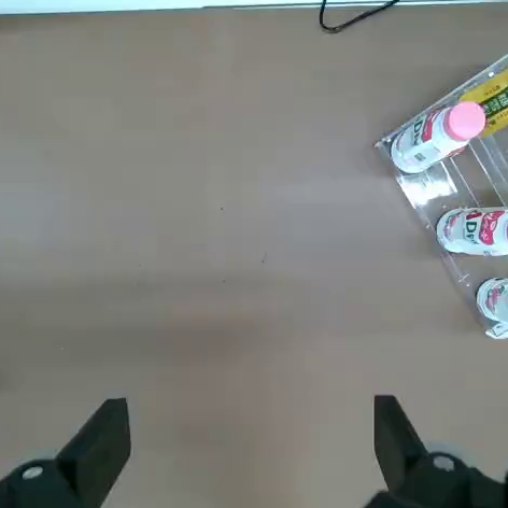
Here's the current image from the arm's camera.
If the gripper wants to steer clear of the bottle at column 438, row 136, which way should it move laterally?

left

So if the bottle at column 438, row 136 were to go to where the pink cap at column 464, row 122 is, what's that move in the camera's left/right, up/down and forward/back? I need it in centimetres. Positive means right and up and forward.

+1.6, +0.7, -2.9

